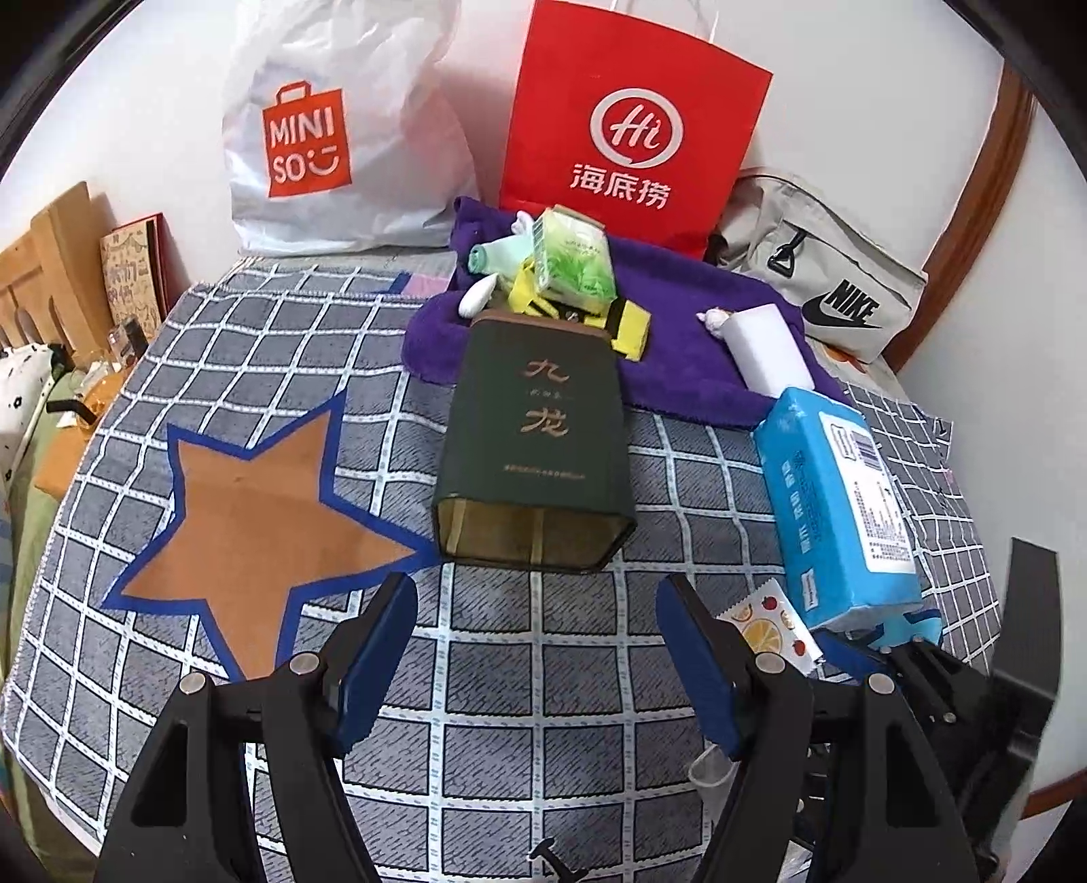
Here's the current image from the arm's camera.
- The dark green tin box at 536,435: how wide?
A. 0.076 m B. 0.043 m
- A. 0.076 m
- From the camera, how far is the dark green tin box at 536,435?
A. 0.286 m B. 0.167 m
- B. 0.167 m
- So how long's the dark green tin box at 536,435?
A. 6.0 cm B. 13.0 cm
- B. 13.0 cm
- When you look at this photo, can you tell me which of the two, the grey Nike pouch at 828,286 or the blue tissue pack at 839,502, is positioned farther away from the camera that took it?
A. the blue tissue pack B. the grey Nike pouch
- B. the grey Nike pouch
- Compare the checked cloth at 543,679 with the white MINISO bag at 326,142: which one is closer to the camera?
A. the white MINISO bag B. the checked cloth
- B. the checked cloth
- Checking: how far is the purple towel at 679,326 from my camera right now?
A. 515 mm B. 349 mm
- B. 349 mm
